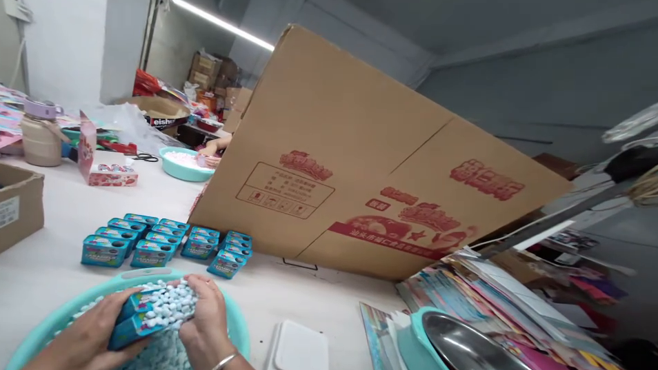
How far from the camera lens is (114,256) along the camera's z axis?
13.63 inches

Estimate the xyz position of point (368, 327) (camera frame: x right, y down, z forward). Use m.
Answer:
(0.125, 0.592, 0.673)

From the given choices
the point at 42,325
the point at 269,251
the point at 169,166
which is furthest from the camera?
the point at 169,166

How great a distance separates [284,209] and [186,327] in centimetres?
44.0

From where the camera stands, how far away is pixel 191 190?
0.848 meters

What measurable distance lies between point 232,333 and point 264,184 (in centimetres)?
43.7

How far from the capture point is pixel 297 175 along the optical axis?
573 millimetres

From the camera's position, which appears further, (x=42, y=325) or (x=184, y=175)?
(x=184, y=175)

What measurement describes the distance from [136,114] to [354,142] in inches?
47.46

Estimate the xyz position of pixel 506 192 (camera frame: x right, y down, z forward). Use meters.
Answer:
(0.500, 0.040, 0.822)

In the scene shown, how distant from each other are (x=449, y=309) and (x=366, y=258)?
12.64 inches

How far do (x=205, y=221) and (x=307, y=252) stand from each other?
1.282ft

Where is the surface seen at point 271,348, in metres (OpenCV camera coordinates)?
(-0.117, 0.480, 0.407)

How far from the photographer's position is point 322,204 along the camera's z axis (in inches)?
25.74

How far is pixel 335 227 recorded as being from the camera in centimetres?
72.9

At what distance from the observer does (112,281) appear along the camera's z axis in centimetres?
26.4

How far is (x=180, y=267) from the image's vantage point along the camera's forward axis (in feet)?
1.544

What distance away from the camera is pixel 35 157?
1.587ft

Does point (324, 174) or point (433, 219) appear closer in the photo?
point (324, 174)

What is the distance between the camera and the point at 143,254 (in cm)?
38.1

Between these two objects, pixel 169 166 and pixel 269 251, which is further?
pixel 169 166

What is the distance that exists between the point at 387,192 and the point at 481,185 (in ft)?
0.890

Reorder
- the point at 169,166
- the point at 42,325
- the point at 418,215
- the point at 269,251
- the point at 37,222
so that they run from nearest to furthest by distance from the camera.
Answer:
the point at 42,325, the point at 37,222, the point at 269,251, the point at 418,215, the point at 169,166
